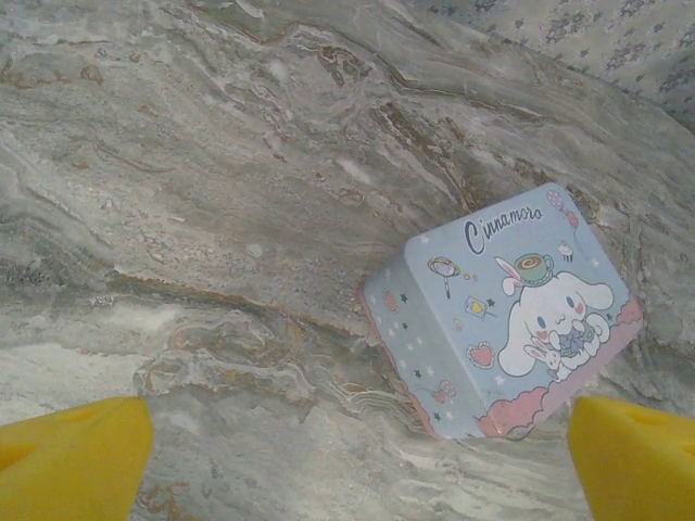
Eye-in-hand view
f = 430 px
Is the separation between the cartoon-printed tin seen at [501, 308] and the tool tip below 40cm? (yes/no) yes
